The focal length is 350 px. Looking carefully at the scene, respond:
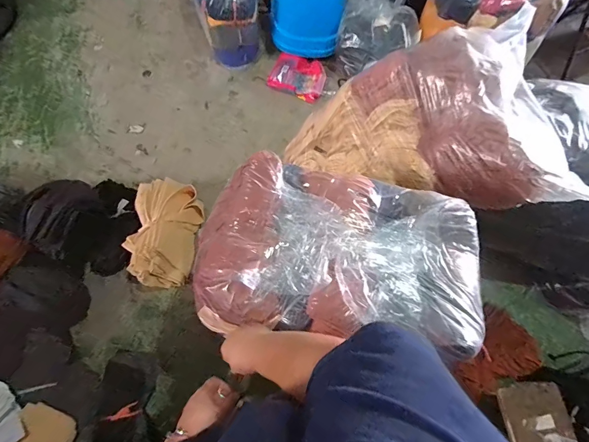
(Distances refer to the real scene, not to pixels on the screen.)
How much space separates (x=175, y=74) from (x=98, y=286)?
1.100 metres

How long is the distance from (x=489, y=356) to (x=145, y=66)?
6.685 ft

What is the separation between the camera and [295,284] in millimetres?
575

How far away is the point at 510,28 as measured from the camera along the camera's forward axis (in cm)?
103.7

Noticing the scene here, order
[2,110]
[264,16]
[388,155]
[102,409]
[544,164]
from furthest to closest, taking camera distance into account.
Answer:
[264,16] > [2,110] > [102,409] > [388,155] > [544,164]

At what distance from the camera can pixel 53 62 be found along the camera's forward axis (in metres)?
1.801

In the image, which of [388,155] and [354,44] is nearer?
[388,155]

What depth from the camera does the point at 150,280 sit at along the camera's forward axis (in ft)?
4.225

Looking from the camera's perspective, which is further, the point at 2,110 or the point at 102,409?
the point at 2,110

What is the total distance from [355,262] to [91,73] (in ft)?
5.948

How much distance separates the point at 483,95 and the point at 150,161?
1.336 m

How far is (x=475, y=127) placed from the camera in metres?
0.863

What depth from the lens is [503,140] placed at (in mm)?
826

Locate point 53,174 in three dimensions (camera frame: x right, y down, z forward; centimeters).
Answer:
(-111.1, -21.7, 162.4)

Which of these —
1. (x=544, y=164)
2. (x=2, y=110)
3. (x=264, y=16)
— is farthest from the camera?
(x=264, y=16)

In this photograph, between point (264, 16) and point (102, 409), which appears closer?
point (102, 409)

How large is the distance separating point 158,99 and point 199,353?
120.7 centimetres

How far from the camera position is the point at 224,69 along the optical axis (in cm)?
177.9

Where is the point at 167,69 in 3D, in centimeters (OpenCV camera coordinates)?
(-66.5, -79.2, 183.2)

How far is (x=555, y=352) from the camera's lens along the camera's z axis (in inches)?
55.69

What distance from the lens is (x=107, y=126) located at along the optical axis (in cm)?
164.3

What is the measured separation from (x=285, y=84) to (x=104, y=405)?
61.82 inches

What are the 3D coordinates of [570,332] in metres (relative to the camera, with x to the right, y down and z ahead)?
(1.105, 0.445, 1.407)
